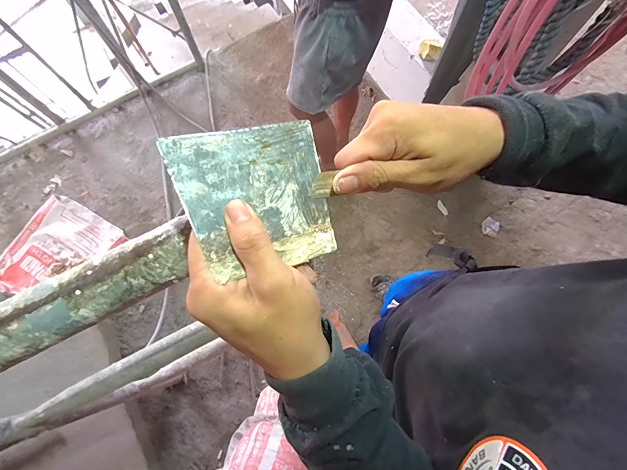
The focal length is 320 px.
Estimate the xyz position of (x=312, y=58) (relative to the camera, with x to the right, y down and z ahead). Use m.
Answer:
(-0.005, -0.476, 0.846)

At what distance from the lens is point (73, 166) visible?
1.557 metres

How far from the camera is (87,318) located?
234 mm

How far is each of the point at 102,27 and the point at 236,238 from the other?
5.129 feet

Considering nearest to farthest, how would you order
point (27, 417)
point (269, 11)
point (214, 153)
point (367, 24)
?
point (214, 153)
point (27, 417)
point (367, 24)
point (269, 11)

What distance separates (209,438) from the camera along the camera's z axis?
1.263m

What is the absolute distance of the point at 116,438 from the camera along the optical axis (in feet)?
3.492

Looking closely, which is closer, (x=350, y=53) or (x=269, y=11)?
(x=350, y=53)

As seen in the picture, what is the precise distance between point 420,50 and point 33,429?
5.269 feet

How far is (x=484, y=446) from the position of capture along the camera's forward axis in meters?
0.232

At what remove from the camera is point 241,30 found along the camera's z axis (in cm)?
196.6

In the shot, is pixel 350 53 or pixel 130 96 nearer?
pixel 350 53

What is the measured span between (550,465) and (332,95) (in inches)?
39.63

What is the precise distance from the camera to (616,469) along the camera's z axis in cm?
16.5

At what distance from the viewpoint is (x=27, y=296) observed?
22.7 cm

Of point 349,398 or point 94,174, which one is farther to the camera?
point 94,174

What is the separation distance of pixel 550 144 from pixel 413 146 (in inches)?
3.82

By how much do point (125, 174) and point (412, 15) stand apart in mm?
1497

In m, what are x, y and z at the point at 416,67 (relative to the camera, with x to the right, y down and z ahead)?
(0.419, -0.688, 1.295)

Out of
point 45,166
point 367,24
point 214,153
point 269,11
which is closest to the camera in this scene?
point 214,153

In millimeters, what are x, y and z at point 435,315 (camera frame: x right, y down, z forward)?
(148, 98, 398)

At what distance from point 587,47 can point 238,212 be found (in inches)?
39.38

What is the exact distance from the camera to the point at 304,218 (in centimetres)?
22.0
